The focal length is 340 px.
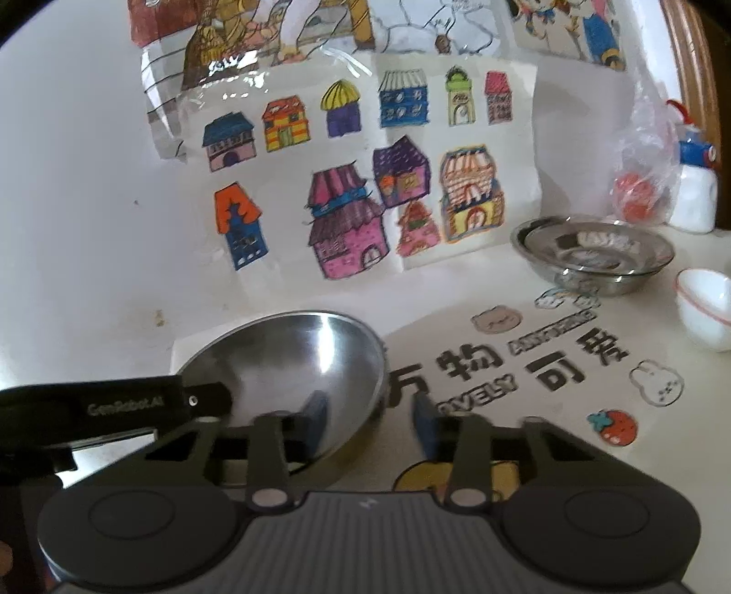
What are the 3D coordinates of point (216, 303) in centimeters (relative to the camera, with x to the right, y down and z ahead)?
(-15.6, -1.5, 31.9)

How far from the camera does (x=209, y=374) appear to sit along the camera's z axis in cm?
17.4

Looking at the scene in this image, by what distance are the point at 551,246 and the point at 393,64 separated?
0.239 metres

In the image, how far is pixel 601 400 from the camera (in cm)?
16.1

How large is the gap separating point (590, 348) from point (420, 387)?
125 millimetres

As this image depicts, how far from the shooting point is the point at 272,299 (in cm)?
33.4

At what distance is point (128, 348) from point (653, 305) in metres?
0.527

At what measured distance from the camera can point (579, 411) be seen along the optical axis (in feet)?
0.529

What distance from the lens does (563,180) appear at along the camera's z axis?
0.368 metres

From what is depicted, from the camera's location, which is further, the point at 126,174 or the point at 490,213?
the point at 490,213

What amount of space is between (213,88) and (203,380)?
24.9cm

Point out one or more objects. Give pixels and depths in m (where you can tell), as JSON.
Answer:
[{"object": "white bottle", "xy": [697, 191]}, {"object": "printed tablecloth", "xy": [525, 365], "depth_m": 0.203}]

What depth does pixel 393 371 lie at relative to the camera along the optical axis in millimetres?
227

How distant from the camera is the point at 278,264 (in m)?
0.321

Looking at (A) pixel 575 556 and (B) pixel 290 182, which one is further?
(B) pixel 290 182

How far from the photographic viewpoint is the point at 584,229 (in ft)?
1.030

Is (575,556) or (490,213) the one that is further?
(490,213)

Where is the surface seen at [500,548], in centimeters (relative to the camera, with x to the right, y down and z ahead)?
(2.1, 3.6, 4.1)
